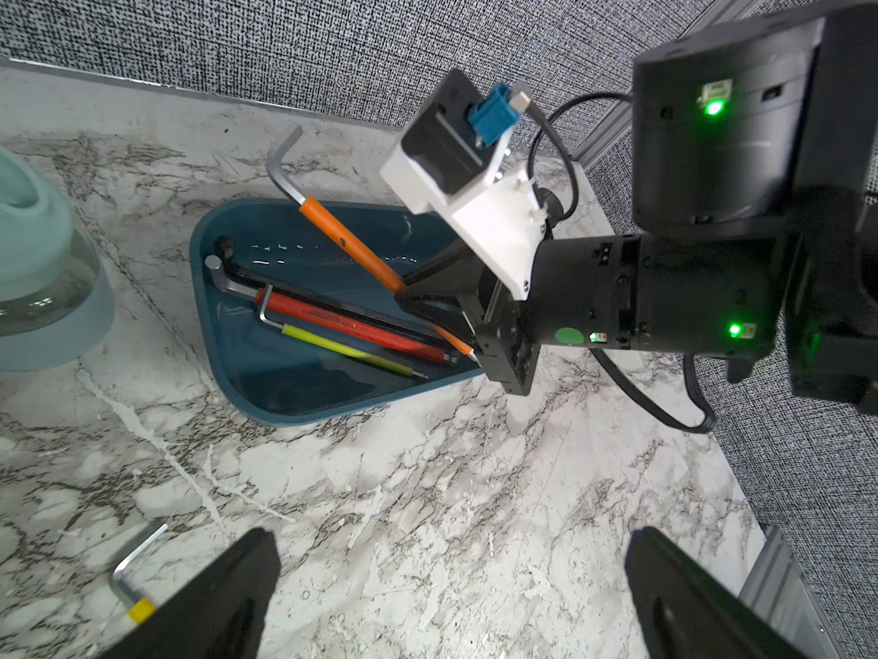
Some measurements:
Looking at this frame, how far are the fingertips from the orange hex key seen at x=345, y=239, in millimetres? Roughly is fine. It measures 158 millimetres.
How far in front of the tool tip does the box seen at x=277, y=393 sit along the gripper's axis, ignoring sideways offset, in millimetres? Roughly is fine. The box seen at x=277, y=393 is 176 millimetres ahead.
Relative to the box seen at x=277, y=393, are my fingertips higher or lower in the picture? In the picture, the fingertips appear lower than the box seen at x=277, y=393.
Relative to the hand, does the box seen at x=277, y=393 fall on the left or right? Left!
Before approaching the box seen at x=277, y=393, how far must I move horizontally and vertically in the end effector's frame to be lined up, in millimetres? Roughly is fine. It's 131 millimetres to the left and 80 millimetres down.
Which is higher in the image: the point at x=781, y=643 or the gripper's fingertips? The gripper's fingertips are higher in the image.
